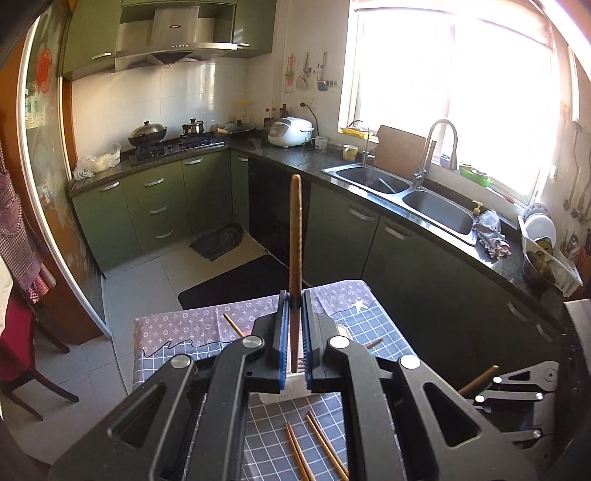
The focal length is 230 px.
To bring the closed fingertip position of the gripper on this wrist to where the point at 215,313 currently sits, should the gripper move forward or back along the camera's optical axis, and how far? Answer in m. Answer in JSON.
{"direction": "forward", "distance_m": 0.352}

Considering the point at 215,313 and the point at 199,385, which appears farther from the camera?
the point at 215,313

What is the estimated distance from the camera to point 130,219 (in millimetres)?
1313

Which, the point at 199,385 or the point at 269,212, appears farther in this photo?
the point at 269,212

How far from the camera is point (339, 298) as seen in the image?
0.55 metres

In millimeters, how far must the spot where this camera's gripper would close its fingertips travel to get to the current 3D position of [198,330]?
406

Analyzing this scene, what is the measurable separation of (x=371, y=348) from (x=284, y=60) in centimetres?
208.0

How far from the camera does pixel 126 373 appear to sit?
0.84m

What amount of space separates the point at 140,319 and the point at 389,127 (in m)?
1.51

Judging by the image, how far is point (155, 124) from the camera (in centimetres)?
129.0

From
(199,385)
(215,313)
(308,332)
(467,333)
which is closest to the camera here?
(199,385)

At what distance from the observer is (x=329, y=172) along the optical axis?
1.09 metres

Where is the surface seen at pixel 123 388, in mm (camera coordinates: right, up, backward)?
(-898, -771, -757)

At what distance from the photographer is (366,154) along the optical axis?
123.9 cm

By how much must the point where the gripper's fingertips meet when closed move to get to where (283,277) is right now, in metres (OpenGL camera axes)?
(-0.067, -0.207, -1.424)

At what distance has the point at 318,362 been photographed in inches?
2.83

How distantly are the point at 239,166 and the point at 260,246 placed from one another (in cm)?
66.1

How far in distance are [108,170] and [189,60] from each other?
3.800 feet

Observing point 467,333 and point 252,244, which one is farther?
point 252,244

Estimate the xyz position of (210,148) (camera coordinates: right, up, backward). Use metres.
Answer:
(-0.605, 0.687, -1.485)

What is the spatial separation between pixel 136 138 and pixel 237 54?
115.2 cm

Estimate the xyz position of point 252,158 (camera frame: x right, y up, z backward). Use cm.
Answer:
(-27.1, 55.0, -140.0)

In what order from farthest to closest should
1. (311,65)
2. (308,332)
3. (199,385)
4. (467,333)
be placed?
(311,65), (467,333), (308,332), (199,385)

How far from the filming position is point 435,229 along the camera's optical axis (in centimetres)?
71.4

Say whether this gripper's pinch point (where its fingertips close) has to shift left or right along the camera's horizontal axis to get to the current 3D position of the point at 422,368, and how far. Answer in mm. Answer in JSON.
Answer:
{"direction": "right", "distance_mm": 43}

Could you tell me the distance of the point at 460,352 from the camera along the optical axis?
70.7 cm

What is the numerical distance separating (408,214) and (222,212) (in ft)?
4.96
